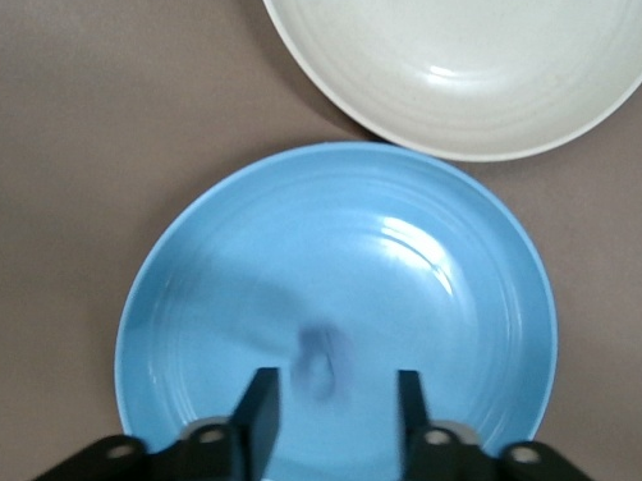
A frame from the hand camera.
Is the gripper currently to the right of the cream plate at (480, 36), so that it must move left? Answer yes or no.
No.
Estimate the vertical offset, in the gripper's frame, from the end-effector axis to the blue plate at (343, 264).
38 millimeters up.
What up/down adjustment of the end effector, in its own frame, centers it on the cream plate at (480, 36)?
142 millimeters up.
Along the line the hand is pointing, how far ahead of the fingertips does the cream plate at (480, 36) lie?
~74 millimeters.
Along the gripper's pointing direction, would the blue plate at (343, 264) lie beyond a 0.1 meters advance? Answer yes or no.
No.
